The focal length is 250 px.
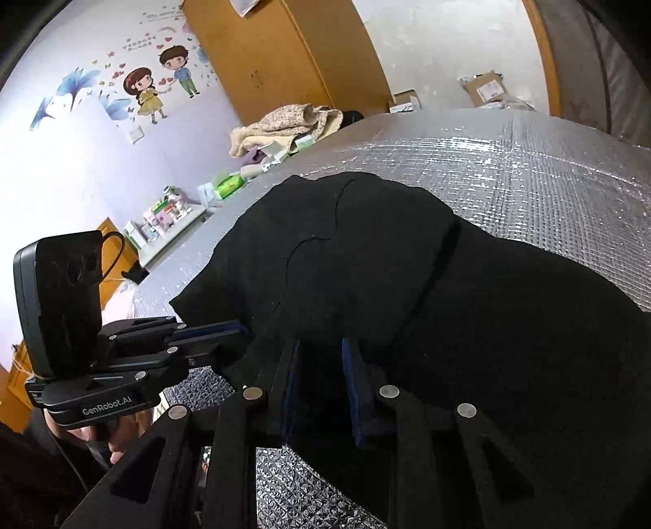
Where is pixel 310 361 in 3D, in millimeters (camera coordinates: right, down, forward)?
(-7, 43, 128)

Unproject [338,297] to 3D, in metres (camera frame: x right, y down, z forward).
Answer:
(0.008, 0.010, 0.139)

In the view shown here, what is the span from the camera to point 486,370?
92 mm

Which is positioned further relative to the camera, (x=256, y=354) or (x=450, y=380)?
(x=256, y=354)

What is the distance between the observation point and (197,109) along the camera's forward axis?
46.79 inches

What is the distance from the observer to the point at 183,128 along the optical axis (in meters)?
1.178

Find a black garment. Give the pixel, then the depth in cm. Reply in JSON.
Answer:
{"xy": [387, 265], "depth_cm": 13.6}

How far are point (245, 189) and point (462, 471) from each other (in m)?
0.521

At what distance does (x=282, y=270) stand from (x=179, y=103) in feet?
5.516

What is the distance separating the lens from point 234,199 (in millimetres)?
453

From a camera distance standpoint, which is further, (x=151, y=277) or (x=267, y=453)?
(x=151, y=277)

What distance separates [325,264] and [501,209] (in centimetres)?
15.2

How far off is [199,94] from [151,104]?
332 millimetres

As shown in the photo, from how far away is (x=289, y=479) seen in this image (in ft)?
0.301

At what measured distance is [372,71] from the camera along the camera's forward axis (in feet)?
3.390

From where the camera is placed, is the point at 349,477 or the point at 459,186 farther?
the point at 459,186

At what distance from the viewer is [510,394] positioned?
79 millimetres

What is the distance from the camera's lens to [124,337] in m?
0.130
